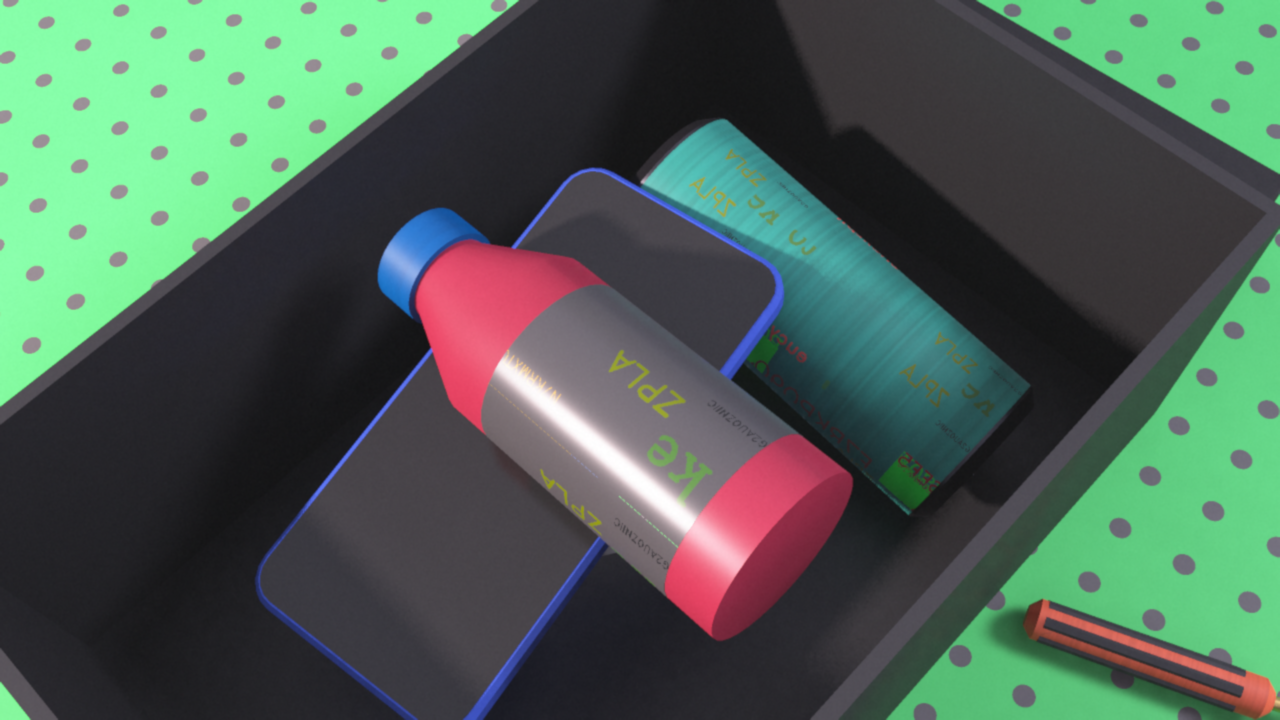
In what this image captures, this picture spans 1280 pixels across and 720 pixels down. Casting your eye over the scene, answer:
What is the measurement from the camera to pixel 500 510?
0.368 metres

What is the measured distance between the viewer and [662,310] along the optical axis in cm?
38.4

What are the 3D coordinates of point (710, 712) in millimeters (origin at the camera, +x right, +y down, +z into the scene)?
(21, 107, 408)

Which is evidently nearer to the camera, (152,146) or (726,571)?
(726,571)

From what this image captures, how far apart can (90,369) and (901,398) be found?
0.219 m

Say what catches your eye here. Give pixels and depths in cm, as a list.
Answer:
- screwdriver [1150,659]: 39.9 cm
- phone [454,516]: 36.9 cm

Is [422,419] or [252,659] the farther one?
[252,659]

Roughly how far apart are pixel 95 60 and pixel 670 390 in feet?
1.129

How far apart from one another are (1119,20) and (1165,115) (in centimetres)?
8.6

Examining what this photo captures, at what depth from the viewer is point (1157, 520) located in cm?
43.3

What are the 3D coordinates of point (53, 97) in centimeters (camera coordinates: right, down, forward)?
(-23.3, -10.4, 53.6)

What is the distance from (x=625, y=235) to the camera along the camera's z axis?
395 mm

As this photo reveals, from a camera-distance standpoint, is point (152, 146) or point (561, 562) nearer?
point (561, 562)

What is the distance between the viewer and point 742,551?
299 millimetres

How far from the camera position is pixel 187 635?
1.400ft

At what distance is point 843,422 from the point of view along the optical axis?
0.396m

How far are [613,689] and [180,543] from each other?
0.145 metres

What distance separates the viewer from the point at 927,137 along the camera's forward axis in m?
0.429
